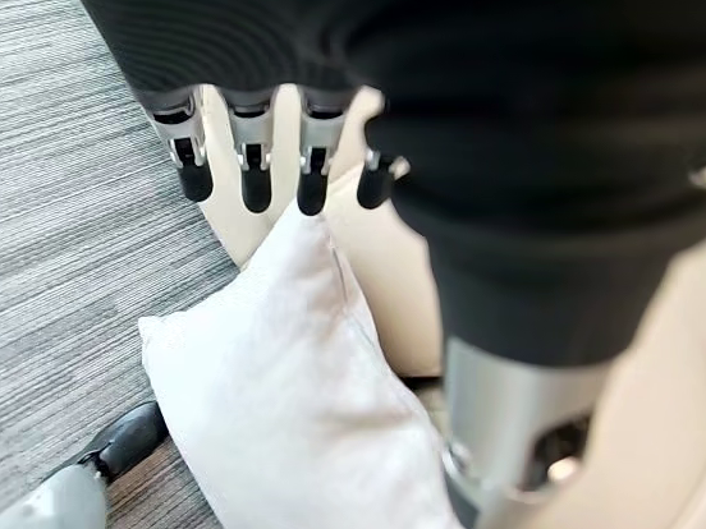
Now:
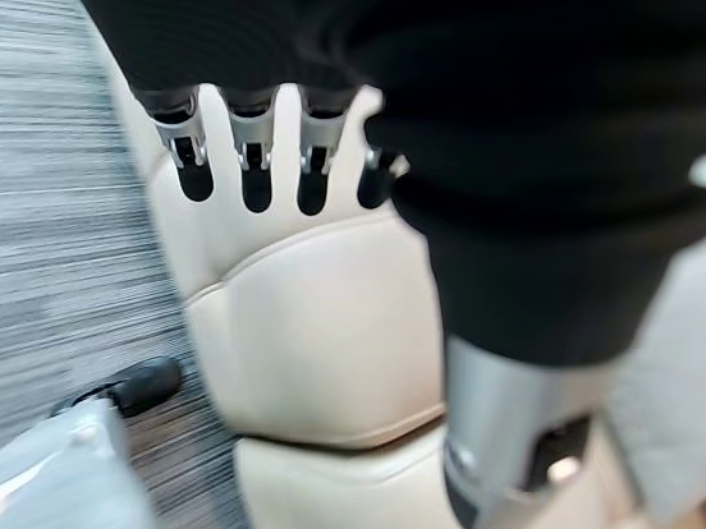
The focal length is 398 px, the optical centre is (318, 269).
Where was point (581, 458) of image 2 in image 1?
on the gripper
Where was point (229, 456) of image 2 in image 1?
hidden
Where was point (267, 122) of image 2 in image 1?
on the gripper
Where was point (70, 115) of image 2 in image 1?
[85, 108]
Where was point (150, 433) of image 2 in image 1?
hidden
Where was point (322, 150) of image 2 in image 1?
on the gripper
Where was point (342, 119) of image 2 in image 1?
on the gripper
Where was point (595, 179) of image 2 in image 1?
on the gripper
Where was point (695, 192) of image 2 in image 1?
on the gripper
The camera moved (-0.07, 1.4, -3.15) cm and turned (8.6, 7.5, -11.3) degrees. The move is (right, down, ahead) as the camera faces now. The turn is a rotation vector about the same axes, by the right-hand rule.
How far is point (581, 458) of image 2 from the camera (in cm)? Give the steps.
In image 1: it moves with the camera, so can't triangulate
Depth ≈ 8.5 cm
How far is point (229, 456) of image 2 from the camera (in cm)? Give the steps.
In image 1: hidden, so can't triangulate
Depth ≈ 63.9 cm
